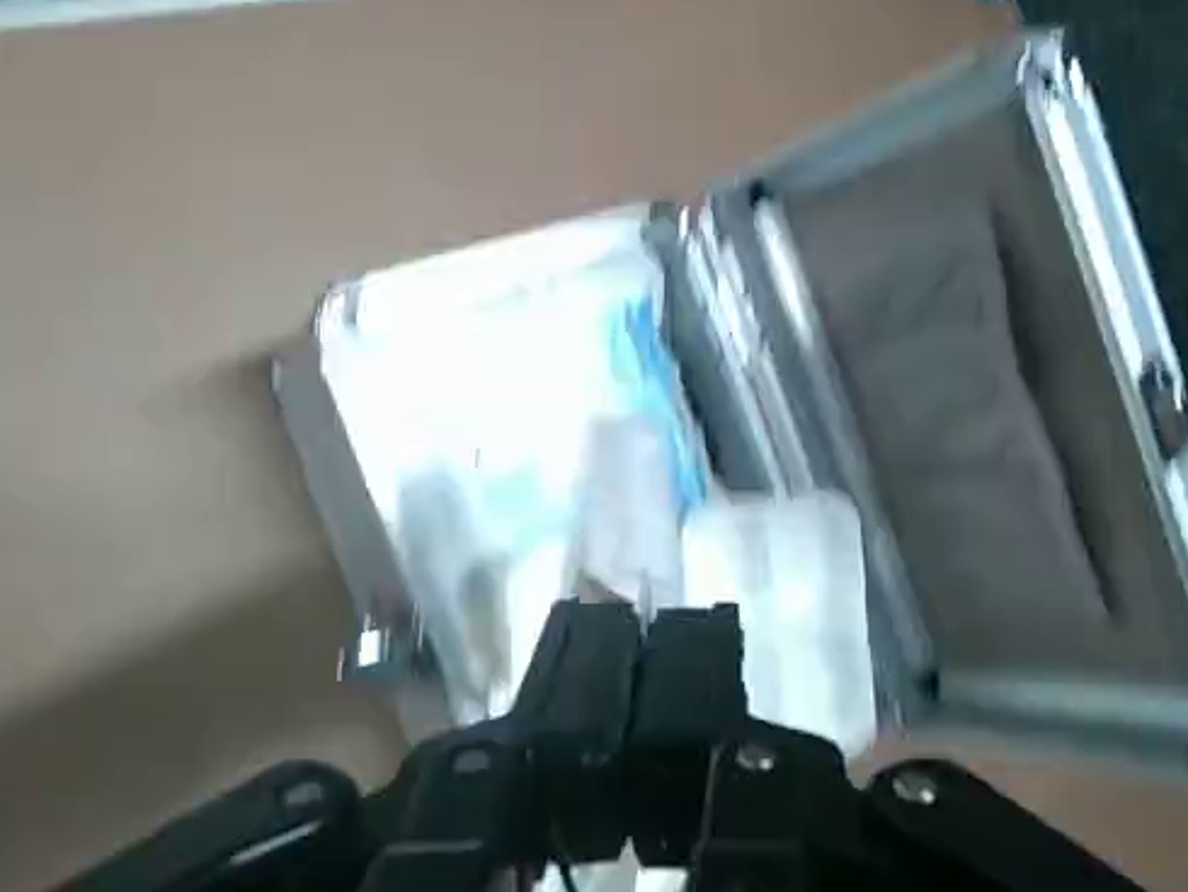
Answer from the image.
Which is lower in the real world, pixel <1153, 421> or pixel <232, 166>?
Pixel <232, 166>
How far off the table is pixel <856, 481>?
127 mm
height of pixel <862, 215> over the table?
173 mm
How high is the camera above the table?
443 mm
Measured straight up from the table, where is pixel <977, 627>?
159 mm
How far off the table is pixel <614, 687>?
330 mm
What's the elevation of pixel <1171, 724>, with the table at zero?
237 mm
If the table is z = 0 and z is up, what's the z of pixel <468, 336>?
99 mm
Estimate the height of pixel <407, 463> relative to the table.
92 mm
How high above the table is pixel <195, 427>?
0 mm
